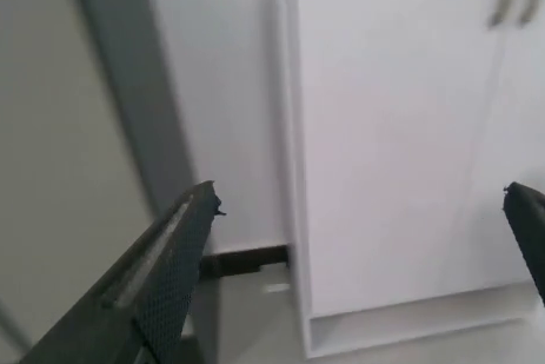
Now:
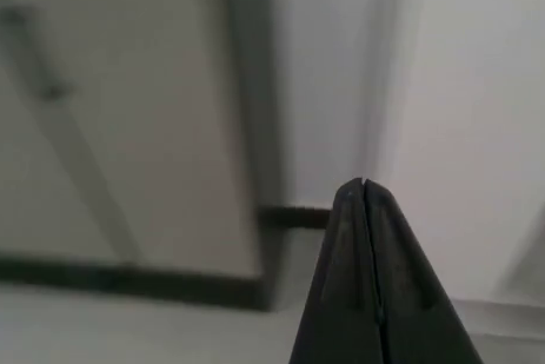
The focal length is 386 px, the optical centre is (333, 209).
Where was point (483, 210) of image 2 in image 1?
[411, 202]
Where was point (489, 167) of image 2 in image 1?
[407, 157]
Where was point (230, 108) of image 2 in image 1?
[127, 143]
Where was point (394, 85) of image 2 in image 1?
[301, 87]
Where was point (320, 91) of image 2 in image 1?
[223, 125]
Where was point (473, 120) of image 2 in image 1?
[383, 111]
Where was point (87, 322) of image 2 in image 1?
out of view
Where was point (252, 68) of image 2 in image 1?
[145, 104]
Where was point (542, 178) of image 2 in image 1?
[455, 158]
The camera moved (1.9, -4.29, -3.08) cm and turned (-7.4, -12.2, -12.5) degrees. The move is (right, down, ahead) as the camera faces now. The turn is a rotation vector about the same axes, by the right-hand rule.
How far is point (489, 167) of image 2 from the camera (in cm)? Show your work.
Same point in image 1: (407, 157)
Lens distortion: small
With the camera's turn undone = (407, 157) rotated by (7.4, 12.2, 12.5) degrees = (516, 128)
Shift in y = 128 − 167 = -39 px
Pixels from centre = 128 − 209 = -81 px
Depth = (focal length × move down − pixels from centre × move ahead) ÷ shift = (386 × (-4.29) − (-81) × (-3.08)) ÷ (-39) = (-1655.94 − 249.48) ÷ (-39) = -1905.42 ÷ (-39) = 48.9 cm
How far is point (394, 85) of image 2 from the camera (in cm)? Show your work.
Same point in image 1: (301, 87)
Lens distortion: small
With the camera's turn undone = (301, 87) rotated by (7.4, 12.2, 12.5) degrees = (418, 33)
Shift in y = 33 − 85 = -52 px
Pixels from centre = 33 − 209 = -176 px
Depth = (focal length × move down − pixels from centre × move ahead) ÷ shift = (386 × (-4.29) − (-176) × (-3.08)) ÷ (-52) = (-1655.94 − 542.08) ÷ (-52) = -2198.02 ÷ (-52) = 42.3 cm
